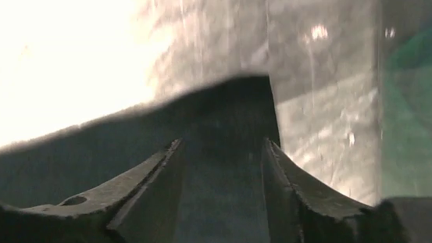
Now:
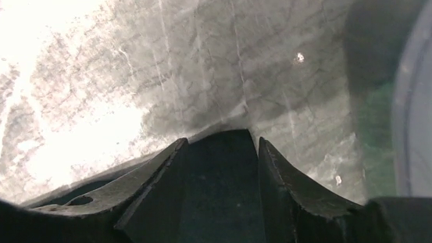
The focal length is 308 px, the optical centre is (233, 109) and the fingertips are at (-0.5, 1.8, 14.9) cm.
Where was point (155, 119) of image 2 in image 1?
[172, 57]
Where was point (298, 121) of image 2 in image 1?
[319, 72]
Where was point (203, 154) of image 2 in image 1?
[220, 99]
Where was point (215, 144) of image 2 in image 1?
[232, 91]
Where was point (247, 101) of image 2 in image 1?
[269, 46]
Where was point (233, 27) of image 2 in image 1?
out of view
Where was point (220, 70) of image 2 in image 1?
[246, 8]
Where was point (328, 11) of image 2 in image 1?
out of view
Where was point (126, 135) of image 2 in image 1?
[142, 73]
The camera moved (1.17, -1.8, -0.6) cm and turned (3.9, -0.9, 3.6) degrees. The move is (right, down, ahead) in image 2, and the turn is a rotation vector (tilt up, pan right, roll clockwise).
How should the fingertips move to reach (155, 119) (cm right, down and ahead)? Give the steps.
In image 1: (172, 57)
Lens distortion: small
Corrected for the turn = (172, 57) rotated by (-3.9, 0.9, -3.6) degrees = (175, 82)
Disparity in y = 82 - 119 = -37 px
Pixels from centre = 82 - 109 = -27 px
Depth = (focal length * move down - pixels from centre * move ahead) / disparity = (308 * (-1.8) - (-27) * (-0.6)) / (-37) = (-554.4 - 16.2) / (-37) = -570.6 / (-37) = 15.4 cm
Right of the camera = (x - centre x) * depth / focal length = (155 - 233) * 15.4 / 308 = -3.9 cm
Down from the camera = (y - centre y) * depth / focal length = (119 - 109) * 15.4 / 308 = 0.5 cm
From the fingertips = (right, down, depth) - fingertips = (-3.9, 0.5, 15.4) - (-0.5, 1.8, 14.9) = (-3.4, -1.3, 0.5) cm
Between the fingers? maybe
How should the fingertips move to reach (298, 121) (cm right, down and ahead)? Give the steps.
In image 1: (319, 72)
Lens distortion: small
Corrected for the turn = (319, 72) rotated by (-3.9, 0.9, -3.6) degrees = (322, 88)
Disparity in y = 88 - 121 = -33 px
Pixels from centre = 88 - 109 = -21 px
Depth = (focal length * move down - pixels from centre * move ahead) / disparity = (308 * (-1.8) - (-21) * (-0.6)) / (-33) = (-554.4 - 12.6) / (-33) = -567 / (-33) = 17.2 cm
Right of the camera = (x - centre x) * depth / focal length = (298 - 233) * 17.2 / 308 = 3.6 cm
Down from the camera = (y - centre y) * depth / focal length = (121 - 109) * 17.2 / 308 = 0.7 cm
From the fingertips = (right, down, depth) - fingertips = (3.6, 0.7, 17.2) - (-0.5, 1.8, 14.9) = (4.1, -1.1, 2.3) cm
Between the fingers? no
